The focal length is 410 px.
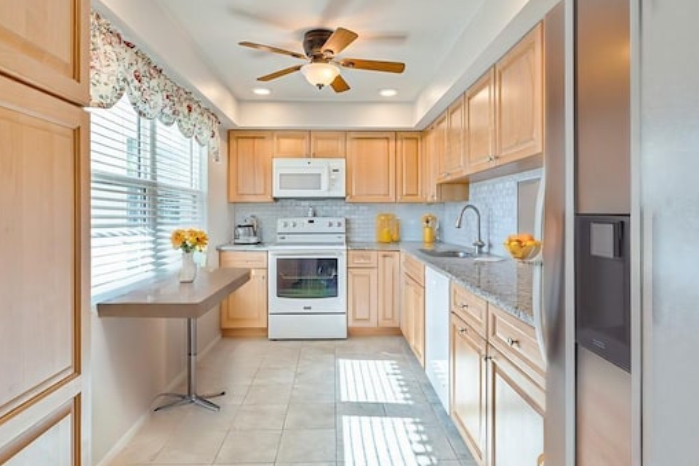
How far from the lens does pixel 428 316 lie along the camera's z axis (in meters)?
2.79

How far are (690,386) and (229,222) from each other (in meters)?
4.19

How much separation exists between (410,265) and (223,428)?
1931 millimetres

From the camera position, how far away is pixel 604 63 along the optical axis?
806 millimetres

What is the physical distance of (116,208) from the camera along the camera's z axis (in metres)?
2.18

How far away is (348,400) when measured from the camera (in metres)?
2.67

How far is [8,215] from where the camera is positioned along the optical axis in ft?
2.48

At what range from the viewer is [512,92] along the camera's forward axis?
2138 mm

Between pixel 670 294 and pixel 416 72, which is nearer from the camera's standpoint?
pixel 670 294

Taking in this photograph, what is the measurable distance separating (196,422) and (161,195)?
1477 mm

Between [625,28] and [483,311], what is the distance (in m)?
1.22

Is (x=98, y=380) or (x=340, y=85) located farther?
(x=340, y=85)

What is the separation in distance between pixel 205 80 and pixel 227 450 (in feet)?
8.04

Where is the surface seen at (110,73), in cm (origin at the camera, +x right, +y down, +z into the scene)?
(-105, -70, 176)

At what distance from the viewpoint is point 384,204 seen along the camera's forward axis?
4619 mm

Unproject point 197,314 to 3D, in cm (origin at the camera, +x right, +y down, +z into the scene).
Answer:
(-76, 41, 204)

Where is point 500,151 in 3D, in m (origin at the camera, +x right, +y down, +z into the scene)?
(0.85, -0.46, 2.30)

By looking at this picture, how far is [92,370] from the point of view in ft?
6.19

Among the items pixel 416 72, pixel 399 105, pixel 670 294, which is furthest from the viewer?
pixel 399 105

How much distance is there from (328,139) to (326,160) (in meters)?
0.26

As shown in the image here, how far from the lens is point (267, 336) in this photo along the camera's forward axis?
4049 mm

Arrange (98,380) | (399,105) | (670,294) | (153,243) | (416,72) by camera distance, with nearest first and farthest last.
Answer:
(670,294) < (98,380) < (153,243) < (416,72) < (399,105)

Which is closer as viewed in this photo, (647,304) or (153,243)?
(647,304)
